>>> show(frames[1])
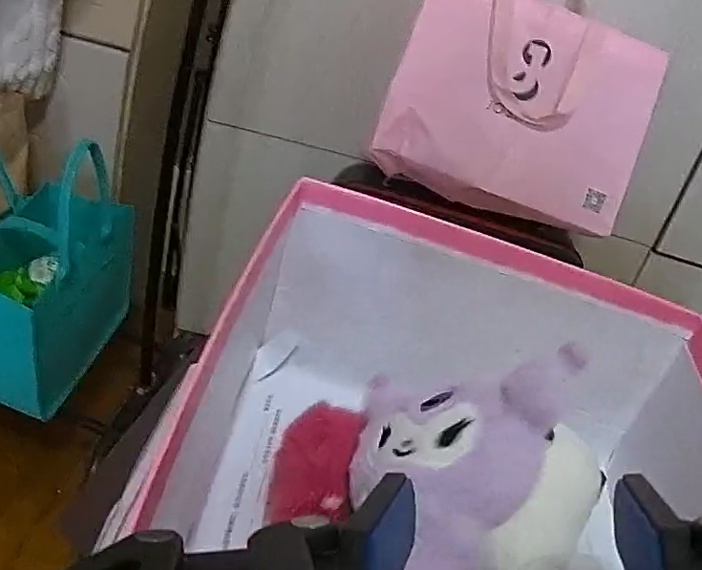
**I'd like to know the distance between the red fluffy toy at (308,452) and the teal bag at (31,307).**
65.4 cm

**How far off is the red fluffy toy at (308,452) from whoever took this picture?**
26.3 cm

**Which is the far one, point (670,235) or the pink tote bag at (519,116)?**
Point (670,235)

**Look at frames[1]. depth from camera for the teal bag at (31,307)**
80.0 cm

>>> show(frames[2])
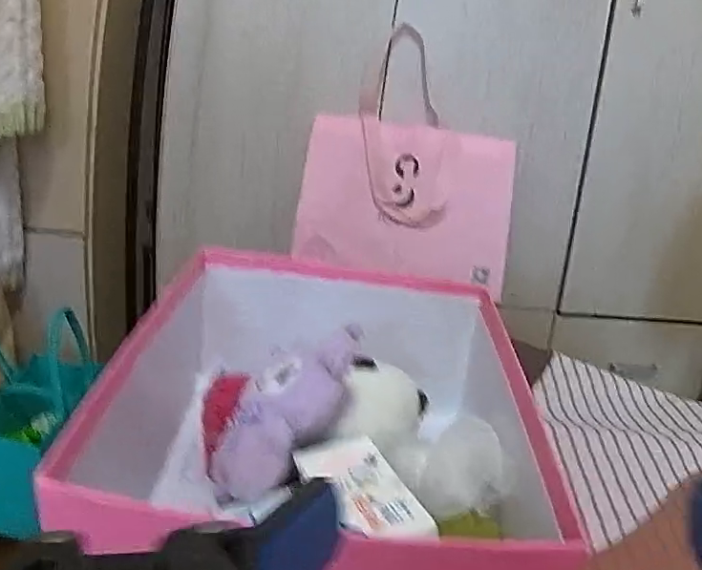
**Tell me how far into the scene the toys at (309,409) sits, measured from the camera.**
37.0 cm

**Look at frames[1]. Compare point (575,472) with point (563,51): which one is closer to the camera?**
Point (575,472)

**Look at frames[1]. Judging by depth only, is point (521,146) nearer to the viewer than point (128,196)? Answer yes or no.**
Yes

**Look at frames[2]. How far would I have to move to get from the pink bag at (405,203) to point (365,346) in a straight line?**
56.5 cm

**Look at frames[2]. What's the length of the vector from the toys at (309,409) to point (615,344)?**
102.8 cm

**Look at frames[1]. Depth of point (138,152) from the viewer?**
120.5 cm

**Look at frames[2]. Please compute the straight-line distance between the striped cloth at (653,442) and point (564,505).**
30.7 cm

